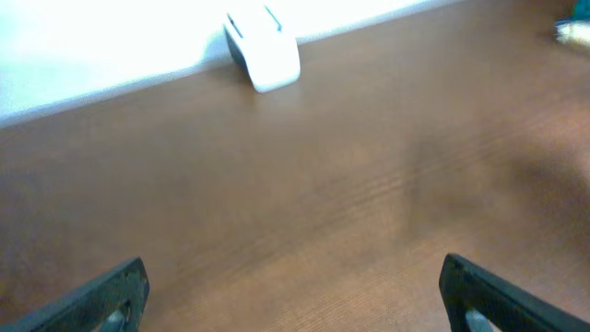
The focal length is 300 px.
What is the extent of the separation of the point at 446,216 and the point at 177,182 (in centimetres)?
30.3

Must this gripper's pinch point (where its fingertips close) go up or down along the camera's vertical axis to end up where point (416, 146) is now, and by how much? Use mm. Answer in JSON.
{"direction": "up", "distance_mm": 59}

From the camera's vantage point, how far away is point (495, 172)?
1.107ft

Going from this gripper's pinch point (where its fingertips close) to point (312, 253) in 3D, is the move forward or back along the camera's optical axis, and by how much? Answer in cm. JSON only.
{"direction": "forward", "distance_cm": 18.9}

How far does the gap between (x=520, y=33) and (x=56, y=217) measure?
81.2 cm

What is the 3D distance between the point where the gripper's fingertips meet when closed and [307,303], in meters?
0.177

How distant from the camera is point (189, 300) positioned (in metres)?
0.260

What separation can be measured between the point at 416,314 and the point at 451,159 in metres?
0.195

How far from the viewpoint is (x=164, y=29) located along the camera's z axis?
1.655 ft

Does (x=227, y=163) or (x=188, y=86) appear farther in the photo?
(x=188, y=86)

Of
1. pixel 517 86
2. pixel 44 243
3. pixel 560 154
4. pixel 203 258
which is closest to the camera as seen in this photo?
pixel 203 258

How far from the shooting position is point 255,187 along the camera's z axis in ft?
1.135

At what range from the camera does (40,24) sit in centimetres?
42.9

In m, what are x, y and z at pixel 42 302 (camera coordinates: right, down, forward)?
(-0.227, 0.123, 0.267)

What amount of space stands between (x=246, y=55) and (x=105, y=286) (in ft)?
1.425

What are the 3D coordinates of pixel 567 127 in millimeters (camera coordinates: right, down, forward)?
(349, -50, 380)

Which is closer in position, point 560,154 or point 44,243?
point 44,243

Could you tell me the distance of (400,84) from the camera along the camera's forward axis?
1.572 ft

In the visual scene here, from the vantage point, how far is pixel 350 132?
1.321 ft

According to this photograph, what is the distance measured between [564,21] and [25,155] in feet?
3.218

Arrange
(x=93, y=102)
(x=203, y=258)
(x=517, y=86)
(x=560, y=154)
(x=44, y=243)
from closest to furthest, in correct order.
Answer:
(x=203, y=258) < (x=44, y=243) < (x=560, y=154) < (x=517, y=86) < (x=93, y=102)

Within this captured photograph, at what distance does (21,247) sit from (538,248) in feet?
1.675

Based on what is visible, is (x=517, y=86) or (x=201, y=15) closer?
(x=517, y=86)

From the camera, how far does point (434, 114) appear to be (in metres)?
0.417

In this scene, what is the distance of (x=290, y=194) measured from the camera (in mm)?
336

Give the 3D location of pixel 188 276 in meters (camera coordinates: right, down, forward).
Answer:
(-0.099, 0.101, 0.275)

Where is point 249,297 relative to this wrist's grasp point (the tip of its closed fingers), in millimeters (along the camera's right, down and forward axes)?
(-39, 80, 163)
